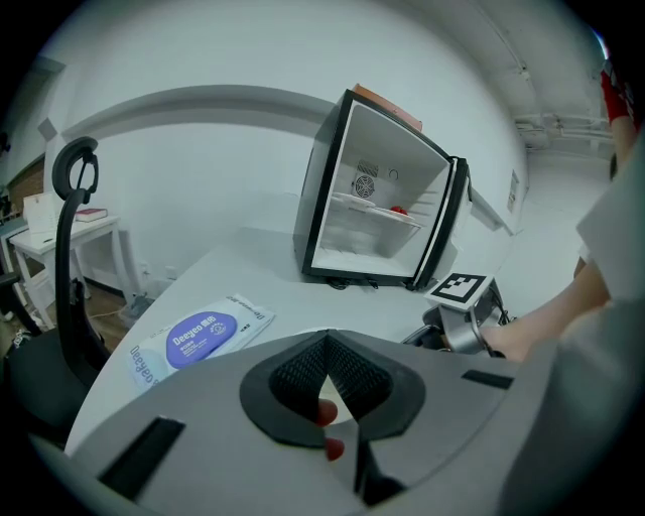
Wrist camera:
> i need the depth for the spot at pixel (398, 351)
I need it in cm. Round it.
about 7 cm
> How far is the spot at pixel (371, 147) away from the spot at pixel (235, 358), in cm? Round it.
about 62 cm
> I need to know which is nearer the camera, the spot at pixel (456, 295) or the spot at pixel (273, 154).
the spot at pixel (456, 295)
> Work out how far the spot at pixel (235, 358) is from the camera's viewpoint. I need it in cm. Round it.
about 6 cm
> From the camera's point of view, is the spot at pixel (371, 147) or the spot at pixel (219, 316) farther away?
the spot at pixel (371, 147)
